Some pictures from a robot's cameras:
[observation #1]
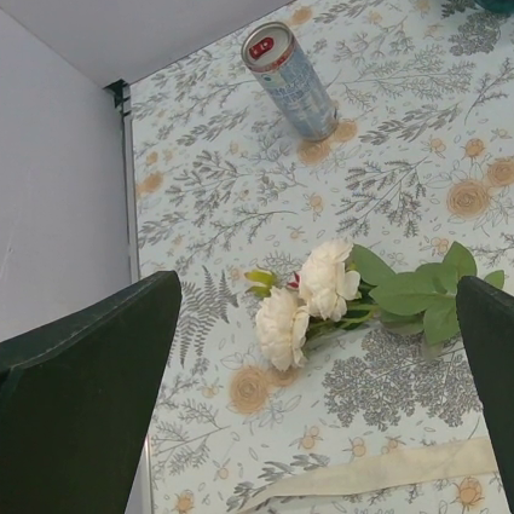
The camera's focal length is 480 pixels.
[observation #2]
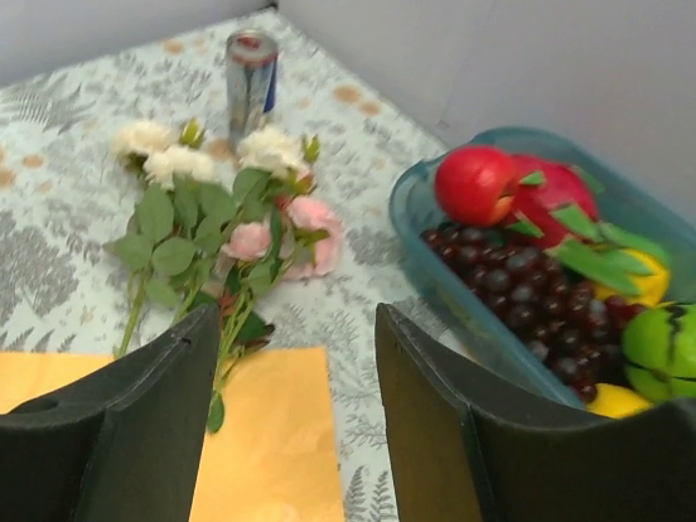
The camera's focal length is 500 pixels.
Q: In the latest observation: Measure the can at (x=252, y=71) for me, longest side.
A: 0.100 metres.
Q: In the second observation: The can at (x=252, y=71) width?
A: 0.051 metres.
